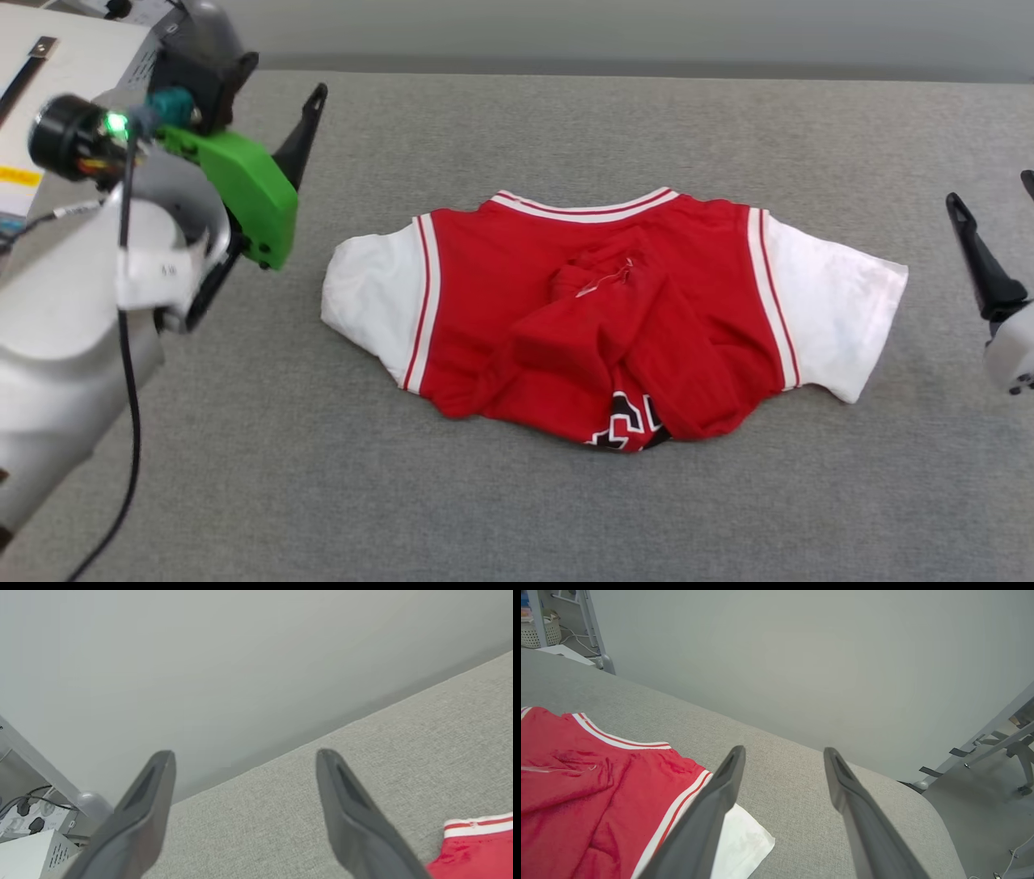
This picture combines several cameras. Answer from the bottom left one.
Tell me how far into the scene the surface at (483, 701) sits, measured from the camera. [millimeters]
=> ~382 millimeters
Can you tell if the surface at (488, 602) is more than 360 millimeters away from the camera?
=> Yes
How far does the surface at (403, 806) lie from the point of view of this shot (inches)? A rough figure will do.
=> ~12 inches
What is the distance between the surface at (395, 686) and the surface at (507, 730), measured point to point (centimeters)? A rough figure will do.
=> ~35 centimeters
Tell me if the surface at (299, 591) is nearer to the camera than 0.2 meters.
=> No
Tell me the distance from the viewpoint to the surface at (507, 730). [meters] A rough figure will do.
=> ~0.34 meters
